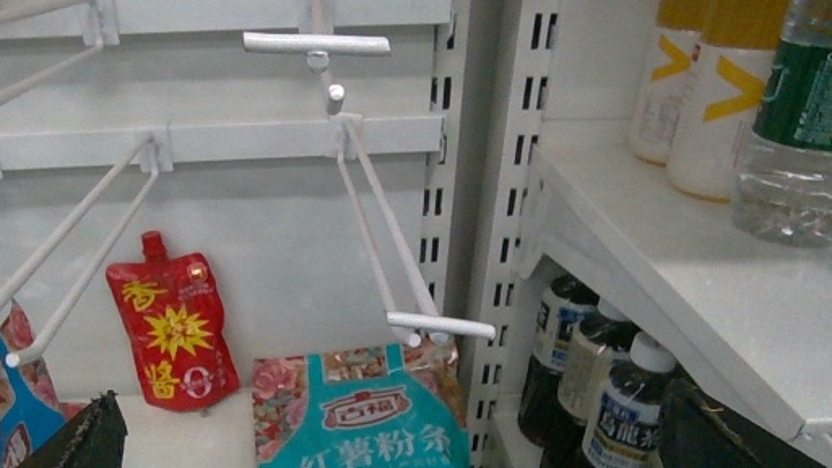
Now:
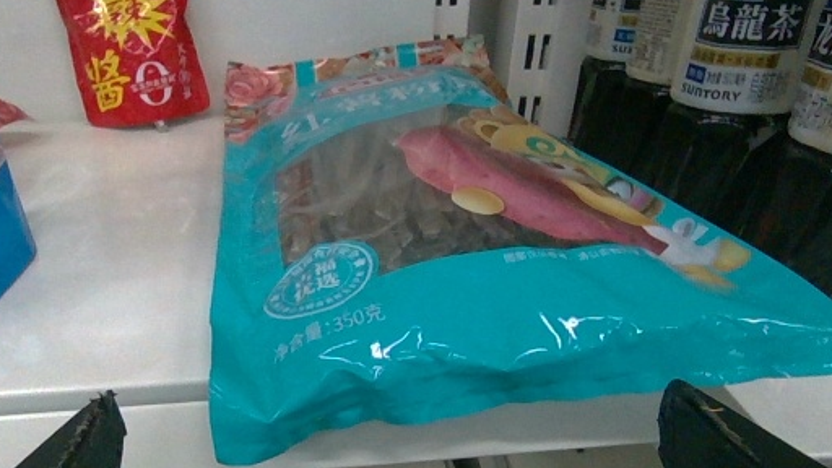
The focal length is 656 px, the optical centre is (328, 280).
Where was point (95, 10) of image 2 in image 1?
[153, 332]
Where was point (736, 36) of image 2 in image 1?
[620, 438]
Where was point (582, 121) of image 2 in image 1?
[531, 397]
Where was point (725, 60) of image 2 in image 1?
[614, 449]
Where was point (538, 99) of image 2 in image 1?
[498, 364]
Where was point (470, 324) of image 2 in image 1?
out of view
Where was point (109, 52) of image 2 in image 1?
[164, 362]
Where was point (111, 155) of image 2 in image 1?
[168, 452]
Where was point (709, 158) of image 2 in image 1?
out of view
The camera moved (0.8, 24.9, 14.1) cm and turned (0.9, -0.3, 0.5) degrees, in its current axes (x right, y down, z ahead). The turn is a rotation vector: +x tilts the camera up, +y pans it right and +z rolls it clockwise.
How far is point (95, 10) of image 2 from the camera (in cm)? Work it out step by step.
Same point in image 1: (153, 332)
Lens distortion: small
Corrected for the turn = (153, 332) rotated by (-0.9, 0.3, -0.5) degrees = (157, 344)
Disparity in y = 344 - 10 = 334 px
Pixels from centre = 344 - 280 = 64 px
Depth = (focal length * move down - pixels from centre * move ahead) / disparity = (656 * 24.9 - 64 * 14.1) / 334 = (16334.4 - 902.4) / 334 = 15432 / 334 = 46.2 cm
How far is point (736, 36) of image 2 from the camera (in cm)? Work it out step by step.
Same point in image 1: (620, 438)
Lens distortion: small
Corrected for the turn = (620, 438) rotated by (-0.9, 0.3, -0.5) degrees = (627, 447)
Disparity in y = 447 - 36 = 411 px
Pixels from centre = 447 - 280 = 167 px
Depth = (focal length * move down - pixels from centre * move ahead) / disparity = (656 * 24.9 - 167 * 14.1) / 411 = (16334.4 - 2354.7) / 411 = 13979.7 / 411 = 34.0 cm
